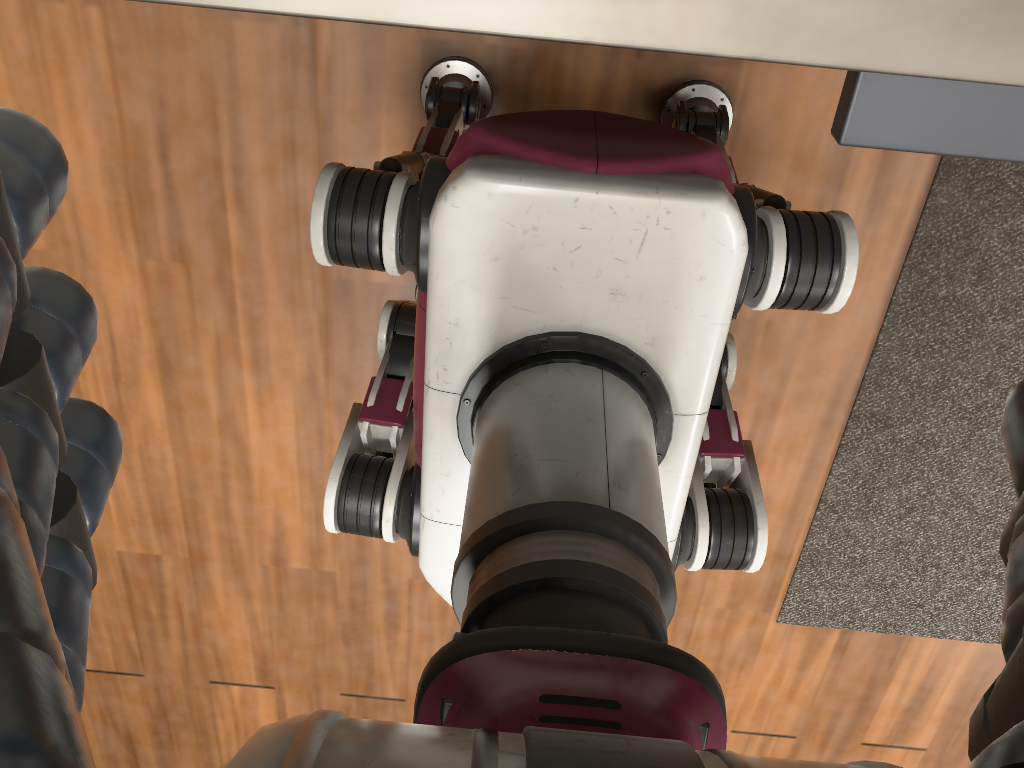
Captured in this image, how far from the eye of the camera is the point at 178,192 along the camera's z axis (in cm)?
134.1

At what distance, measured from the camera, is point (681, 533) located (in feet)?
3.207

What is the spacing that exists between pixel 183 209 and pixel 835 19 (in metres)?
1.209

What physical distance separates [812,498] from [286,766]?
141.4 cm

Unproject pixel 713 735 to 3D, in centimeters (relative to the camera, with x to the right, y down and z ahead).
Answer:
(11.3, 19.6, 51.5)

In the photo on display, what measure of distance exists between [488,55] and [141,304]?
0.676 meters

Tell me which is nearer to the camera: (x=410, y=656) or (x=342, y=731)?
(x=342, y=731)

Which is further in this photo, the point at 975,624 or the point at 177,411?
the point at 975,624

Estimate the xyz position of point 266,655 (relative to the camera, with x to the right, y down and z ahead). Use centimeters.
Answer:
(-50.9, 56.3, 191.1)

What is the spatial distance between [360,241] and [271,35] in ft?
1.803

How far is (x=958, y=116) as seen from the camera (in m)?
0.337

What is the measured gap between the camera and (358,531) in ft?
3.334

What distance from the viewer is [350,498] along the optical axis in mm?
994

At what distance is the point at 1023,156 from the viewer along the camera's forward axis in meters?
0.344

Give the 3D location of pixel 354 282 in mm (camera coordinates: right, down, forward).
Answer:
(-241, -155, 1409)

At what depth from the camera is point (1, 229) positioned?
0.330 feet

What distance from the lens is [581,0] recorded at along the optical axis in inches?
12.24

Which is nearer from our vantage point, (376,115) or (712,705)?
(712,705)

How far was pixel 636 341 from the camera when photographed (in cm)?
79.4

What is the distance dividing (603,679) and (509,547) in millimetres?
146

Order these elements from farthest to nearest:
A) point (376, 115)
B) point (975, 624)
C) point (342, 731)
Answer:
point (975, 624) → point (376, 115) → point (342, 731)

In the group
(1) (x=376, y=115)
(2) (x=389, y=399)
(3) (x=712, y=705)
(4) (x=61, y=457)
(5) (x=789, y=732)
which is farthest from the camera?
(5) (x=789, y=732)

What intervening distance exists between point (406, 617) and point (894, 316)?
41.73 inches
